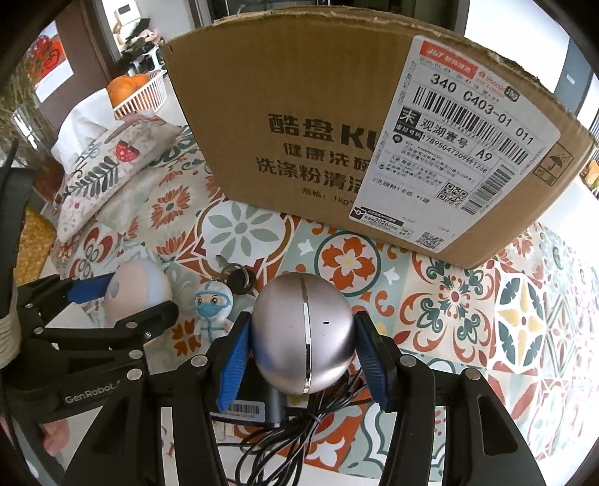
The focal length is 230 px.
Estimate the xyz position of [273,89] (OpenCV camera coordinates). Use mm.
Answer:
(-14, -80, 88)

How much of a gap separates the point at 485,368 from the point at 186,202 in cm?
31.4

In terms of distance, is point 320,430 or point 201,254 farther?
point 201,254

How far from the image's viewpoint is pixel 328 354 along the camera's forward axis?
0.09 meters

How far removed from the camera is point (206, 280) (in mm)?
173

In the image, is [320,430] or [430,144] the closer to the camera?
[430,144]

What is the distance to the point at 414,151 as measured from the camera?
0.302 ft

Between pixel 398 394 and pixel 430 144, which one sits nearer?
pixel 398 394

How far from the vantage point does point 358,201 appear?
5.62 inches

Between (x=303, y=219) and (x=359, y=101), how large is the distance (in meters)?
0.12

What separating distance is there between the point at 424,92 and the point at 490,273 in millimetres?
174

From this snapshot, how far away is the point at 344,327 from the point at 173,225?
0.18m

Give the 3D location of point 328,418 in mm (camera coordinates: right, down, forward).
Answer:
(17, 107, 125)

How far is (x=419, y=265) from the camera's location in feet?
0.55

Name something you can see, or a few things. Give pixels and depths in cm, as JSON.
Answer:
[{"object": "large open cardboard box", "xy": [374, 142], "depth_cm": 9.8}]

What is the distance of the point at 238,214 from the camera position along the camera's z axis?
19.8 centimetres

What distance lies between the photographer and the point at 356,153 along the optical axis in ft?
0.36

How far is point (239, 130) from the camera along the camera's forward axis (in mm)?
120
